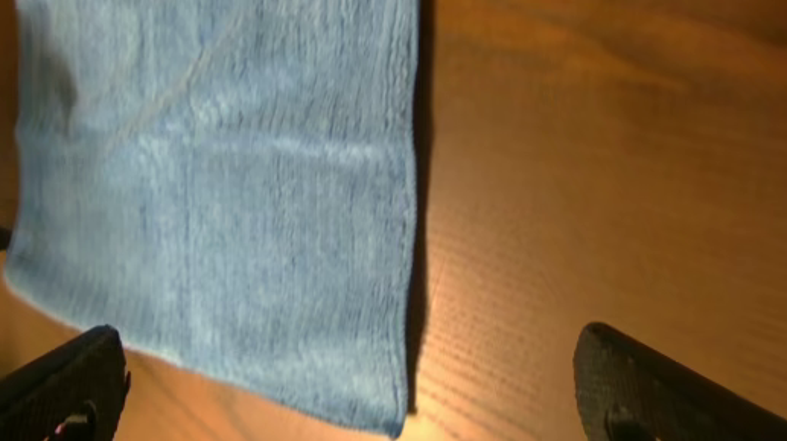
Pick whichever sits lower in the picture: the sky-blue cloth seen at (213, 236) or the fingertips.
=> The fingertips.
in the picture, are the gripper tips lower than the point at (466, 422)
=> Nope.
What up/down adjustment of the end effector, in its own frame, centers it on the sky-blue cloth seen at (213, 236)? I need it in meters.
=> down 0.077
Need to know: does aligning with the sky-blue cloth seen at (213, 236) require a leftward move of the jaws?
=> Yep.
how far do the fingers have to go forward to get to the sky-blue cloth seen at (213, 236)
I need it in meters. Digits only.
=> 0.177
